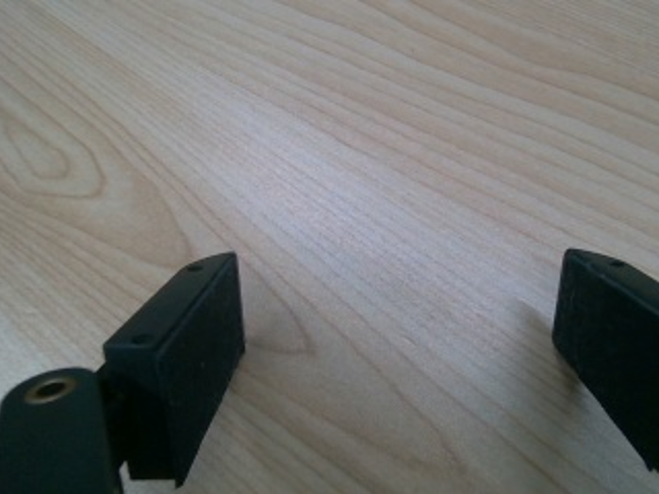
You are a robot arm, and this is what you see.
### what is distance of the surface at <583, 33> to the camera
16.1 cm

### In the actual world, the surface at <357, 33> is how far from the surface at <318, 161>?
6.0 cm

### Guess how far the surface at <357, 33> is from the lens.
16.4 cm

